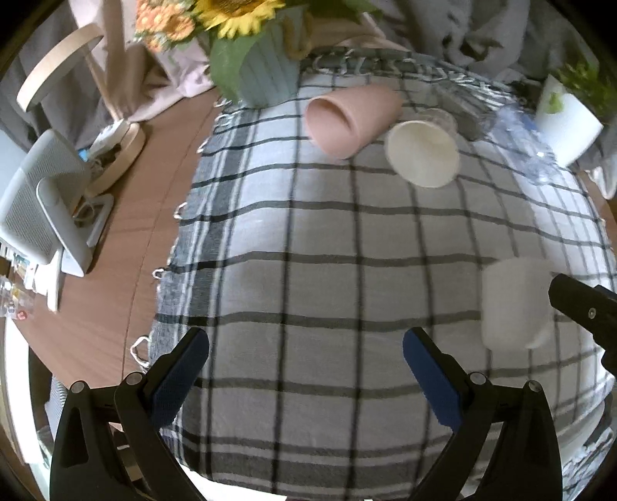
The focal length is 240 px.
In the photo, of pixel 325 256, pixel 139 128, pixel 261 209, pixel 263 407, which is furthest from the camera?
pixel 139 128

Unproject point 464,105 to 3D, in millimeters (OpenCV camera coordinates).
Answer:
(209, -207, 208)

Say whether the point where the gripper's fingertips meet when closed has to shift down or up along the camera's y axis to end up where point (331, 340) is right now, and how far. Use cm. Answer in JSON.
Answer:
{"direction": "down", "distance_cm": 2.5}

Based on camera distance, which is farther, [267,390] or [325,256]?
[325,256]

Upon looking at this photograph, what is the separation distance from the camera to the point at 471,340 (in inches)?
6.13

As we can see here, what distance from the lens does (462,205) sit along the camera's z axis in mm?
204

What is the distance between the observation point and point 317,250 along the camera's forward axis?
20.2 cm

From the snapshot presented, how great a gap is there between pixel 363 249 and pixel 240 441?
19.3 cm

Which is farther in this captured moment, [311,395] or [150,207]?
[150,207]

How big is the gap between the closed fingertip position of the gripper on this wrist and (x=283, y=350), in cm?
5.7

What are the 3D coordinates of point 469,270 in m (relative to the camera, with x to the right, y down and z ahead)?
(0.149, 0.008, 0.179)

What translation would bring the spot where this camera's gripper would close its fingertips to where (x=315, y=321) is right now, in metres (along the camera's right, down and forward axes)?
(0.008, 0.012, 0.049)

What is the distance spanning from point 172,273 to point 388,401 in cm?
22.6

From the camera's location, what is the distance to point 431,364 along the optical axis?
0.254ft

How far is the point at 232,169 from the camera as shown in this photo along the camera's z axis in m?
0.25

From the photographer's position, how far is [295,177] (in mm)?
235

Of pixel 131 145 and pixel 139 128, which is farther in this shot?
pixel 139 128

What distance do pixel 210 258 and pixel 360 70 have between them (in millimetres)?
414

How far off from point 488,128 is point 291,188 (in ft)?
0.98

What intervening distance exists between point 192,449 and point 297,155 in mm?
319

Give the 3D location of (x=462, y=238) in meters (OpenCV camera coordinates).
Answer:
(0.151, -0.022, 0.191)

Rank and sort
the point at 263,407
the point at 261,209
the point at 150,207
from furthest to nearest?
the point at 150,207 → the point at 261,209 → the point at 263,407

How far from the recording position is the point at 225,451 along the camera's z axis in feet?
0.46

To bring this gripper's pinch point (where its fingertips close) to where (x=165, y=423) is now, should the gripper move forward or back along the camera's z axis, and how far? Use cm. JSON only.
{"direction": "back", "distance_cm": 7.3}

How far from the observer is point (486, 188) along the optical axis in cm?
21.0

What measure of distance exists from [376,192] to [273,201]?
0.332ft

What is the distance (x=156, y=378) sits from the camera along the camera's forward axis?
0.06m
